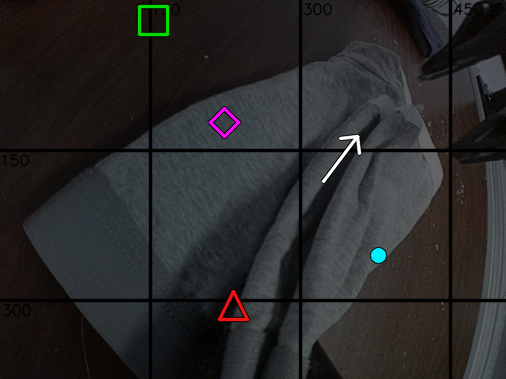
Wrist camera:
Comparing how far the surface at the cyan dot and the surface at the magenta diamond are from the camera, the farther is the surface at the cyan dot.
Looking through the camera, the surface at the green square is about 4.4in away.
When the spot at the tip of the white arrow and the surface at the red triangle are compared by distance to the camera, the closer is the surface at the red triangle.
